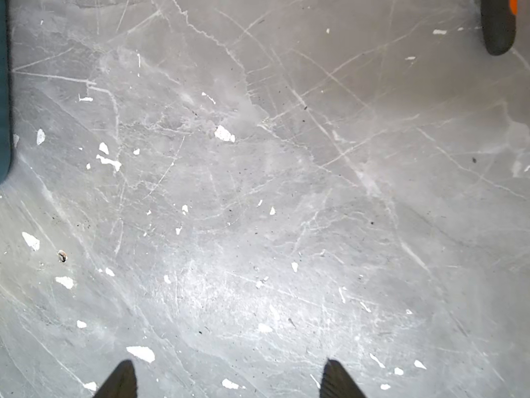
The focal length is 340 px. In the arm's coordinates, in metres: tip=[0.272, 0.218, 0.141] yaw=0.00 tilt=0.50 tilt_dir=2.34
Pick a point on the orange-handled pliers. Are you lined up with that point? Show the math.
Orange-handled pliers: at (495, 10)
Where the gripper would land: (298, 247)
Error right in the image ≈ 0.091 m
Error up in the image ≈ 0.122 m
Image right, in the arm's axes = (cos(yaw), sin(yaw)) = (cos(0.00), sin(0.00)) = (1.000, 0.000)
Image up, in the arm's axes = (-sin(yaw), cos(yaw)) = (0.000, 1.000)
Move = error right × image right + error up × image up = 0.091 × (1.000, 0.000) + 0.122 × (0.000, 1.000) = (0.091, 0.122) m
New position = tip + move = (0.272, 0.218) + (0.091, 0.122) = (0.363, 0.340) m
Length of the move = √(0.091² + 0.122²) = 0.152 m
Lined up (within 0.02 m)? 0.152 ≥ 0.02, so no
